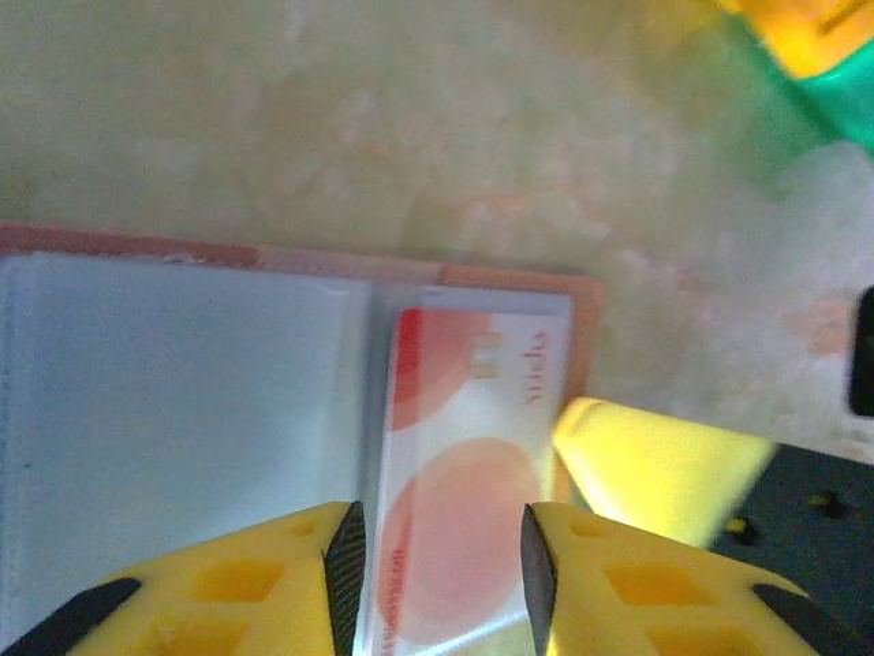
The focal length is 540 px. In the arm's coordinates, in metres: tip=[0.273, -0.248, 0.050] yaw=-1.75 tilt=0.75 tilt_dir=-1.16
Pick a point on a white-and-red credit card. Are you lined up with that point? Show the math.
White-and-red credit card: at (471, 410)
Where the gripper would land if lowered vertically: (368, 452)
Gap right in the picture ≈ 0.029 m
Gap up in the picture ≈ 0.004 m
Picture right, in the arm's axes = (cos(yaw), sin(yaw)) = (cos(-1.75), sin(-1.75)) = (-0.178, -0.984)
Picture up, in the arm's axes = (-sin(yaw), cos(yaw)) = (0.984, -0.178)
Move = gap right · picture right + gap up · picture up = 0.029 · (-0.178, -0.984) + 0.004 · (0.984, -0.178) = (-0.001, -0.029) m
New position = tip + move = (0.273, -0.248) + (-0.001, -0.029) = (0.272, -0.277) m
Distance to move = √((-0.001)² + (-0.029)²) = 0.029 m
Lined up (within 0.02 m)? 0.029 ≥ 0.02, so no
